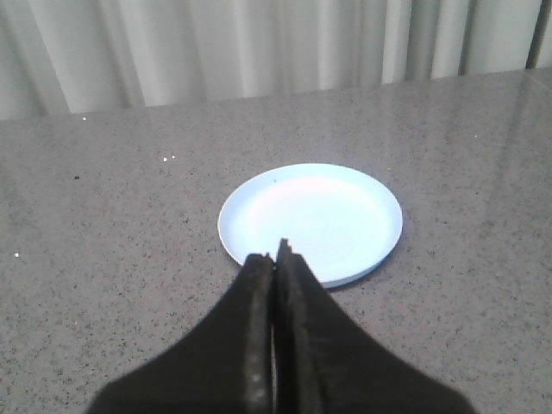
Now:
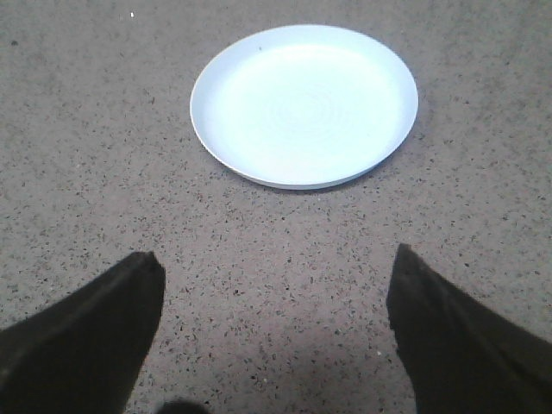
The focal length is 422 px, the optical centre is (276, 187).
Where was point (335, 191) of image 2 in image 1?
[338, 291]
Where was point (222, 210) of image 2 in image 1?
hidden
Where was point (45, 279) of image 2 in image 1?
[86, 364]
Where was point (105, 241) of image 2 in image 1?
[140, 332]
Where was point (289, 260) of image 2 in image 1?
hidden
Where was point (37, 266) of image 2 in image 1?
[81, 353]
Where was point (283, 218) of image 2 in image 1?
hidden
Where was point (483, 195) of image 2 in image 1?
[464, 295]
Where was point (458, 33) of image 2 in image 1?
[434, 170]
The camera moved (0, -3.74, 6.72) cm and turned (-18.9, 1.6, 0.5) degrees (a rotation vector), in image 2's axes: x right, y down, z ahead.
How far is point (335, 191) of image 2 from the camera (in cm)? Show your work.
In image 1: (338, 291)
Lens distortion: small
With the camera's turn undone = (338, 291) rotated by (18.9, -1.6, -0.5) degrees = (325, 149)
Parallax in y = 149 - 191 = -42 px
Pixels from centre = 149 - 187 = -38 px
Depth = (focal length * move down - pixels from centre * move ahead) / parallax = (422 * (-3.74) - (-38) * 6.72) / (-42) = (-1578.28 - (-255.36)) / (-42) = -1322.92 / (-42) = 31.5 cm
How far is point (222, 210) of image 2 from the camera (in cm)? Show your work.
In image 1: hidden, so can't triangulate
Depth: about 31.2 cm
